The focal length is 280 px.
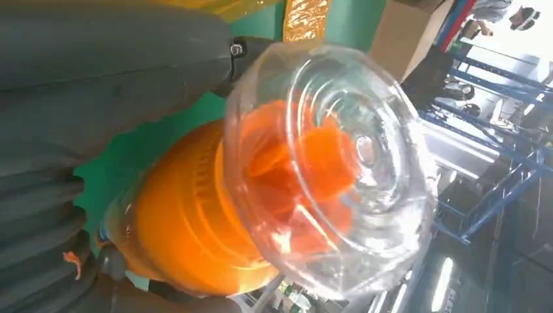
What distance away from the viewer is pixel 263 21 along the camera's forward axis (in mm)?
363

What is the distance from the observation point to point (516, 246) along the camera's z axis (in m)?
2.611

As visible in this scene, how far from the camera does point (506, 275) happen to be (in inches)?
95.63

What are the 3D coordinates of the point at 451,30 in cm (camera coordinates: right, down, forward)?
(125.5, -93.4, 201.9)

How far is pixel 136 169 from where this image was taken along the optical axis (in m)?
0.281

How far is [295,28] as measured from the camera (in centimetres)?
42.2

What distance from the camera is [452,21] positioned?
2008 mm

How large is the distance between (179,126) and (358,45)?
1.885ft

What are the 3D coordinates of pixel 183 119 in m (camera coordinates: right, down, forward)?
(-0.110, -0.045, 0.316)

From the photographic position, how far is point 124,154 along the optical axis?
26.0 cm

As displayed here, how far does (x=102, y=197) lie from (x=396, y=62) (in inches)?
31.34

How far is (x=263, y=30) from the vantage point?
1.225ft

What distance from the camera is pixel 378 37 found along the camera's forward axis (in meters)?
0.780

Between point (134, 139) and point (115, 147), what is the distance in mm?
21

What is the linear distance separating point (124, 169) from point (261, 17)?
0.803 feet

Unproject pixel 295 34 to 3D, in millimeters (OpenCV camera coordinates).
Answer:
(23, -192, 430)
